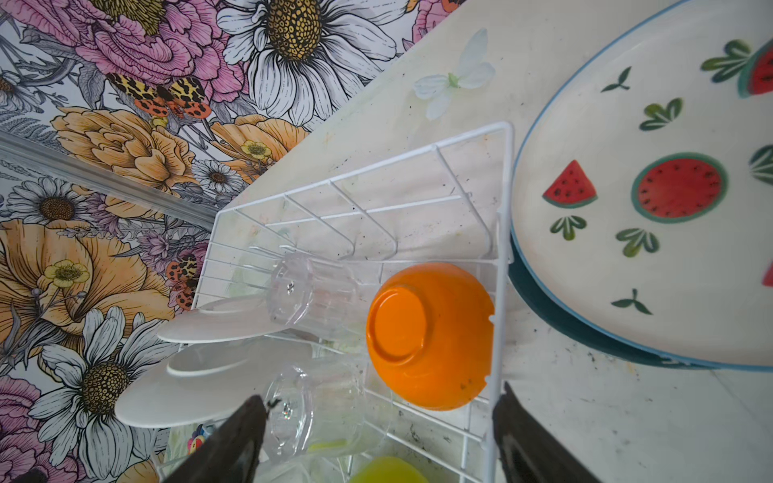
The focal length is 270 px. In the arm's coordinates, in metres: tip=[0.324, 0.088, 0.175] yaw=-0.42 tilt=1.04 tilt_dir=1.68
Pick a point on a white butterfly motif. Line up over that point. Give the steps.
White butterfly motif: at (473, 73)
Going straight down, the gripper lands at: (513, 386)
Error right in the picture: about 0.014 m (measured parallel to the ground, though from here the point appears left of the landing spot)
Error up in the picture: about 0.319 m
Picture right, in the arm's axes = (cos(yaw), sin(yaw)) = (cos(-0.42), sin(-0.42)) = (0.913, -0.408)
Picture up, in the arm's axes = (-sin(yaw), cos(yaw)) = (0.408, 0.913)
Move = error right * picture right + error up * picture up = 0.014 * (0.913, -0.408) + 0.319 * (0.408, 0.913) = (0.143, 0.286) m
Target = tip + move = (0.324, 0.088) + (0.143, 0.286) = (0.467, 0.374) m
Distance to move = sqrt(0.143^2 + 0.286^2) = 0.320 m
Lined up to begin with (within 0.02 m)? 0.320 >= 0.02, so no
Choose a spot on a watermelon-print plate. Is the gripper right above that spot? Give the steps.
Watermelon-print plate: at (642, 176)
Going straight down, the gripper lands at: (513, 386)
Error right in the picture: about 0.108 m
Error up in the picture: about 0.118 m
Picture right, in the arm's axes = (cos(yaw), sin(yaw)) = (cos(-0.42), sin(-0.42)) = (0.913, -0.408)
Picture up, in the arm's axes = (-sin(yaw), cos(yaw)) = (0.408, 0.913)
Move = error right * picture right + error up * picture up = 0.108 * (0.913, -0.408) + 0.118 * (0.408, 0.913) = (0.147, 0.064) m
Target = tip + move = (0.324, 0.088) + (0.147, 0.064) = (0.471, 0.152) m
Distance to move = sqrt(0.147^2 + 0.064^2) = 0.160 m
Lined up (within 0.02 m)? 0.160 >= 0.02, so no
